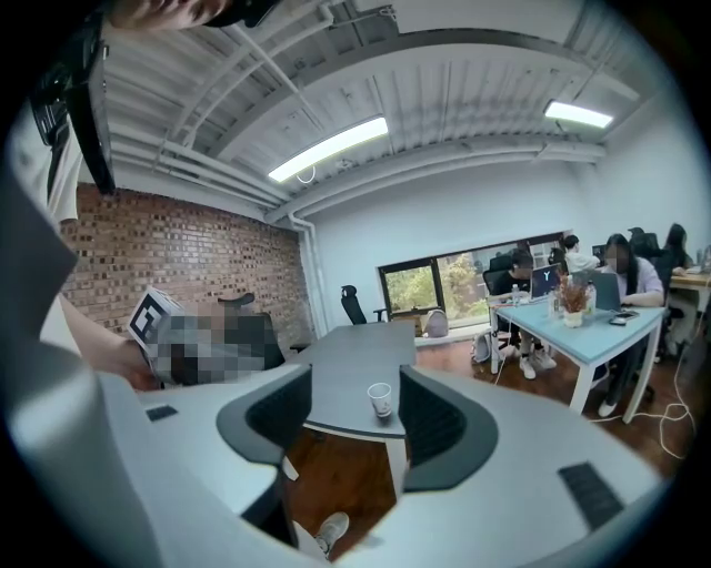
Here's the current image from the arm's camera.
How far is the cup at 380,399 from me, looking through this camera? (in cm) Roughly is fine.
About 42 cm.
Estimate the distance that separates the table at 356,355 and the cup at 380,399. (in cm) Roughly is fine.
Close to 54 cm.
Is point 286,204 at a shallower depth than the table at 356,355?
no
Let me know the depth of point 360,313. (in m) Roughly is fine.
Point 360,313 sits about 2.22 m away.
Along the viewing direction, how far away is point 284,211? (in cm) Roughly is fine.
219 cm, roughly.
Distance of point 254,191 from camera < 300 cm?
yes
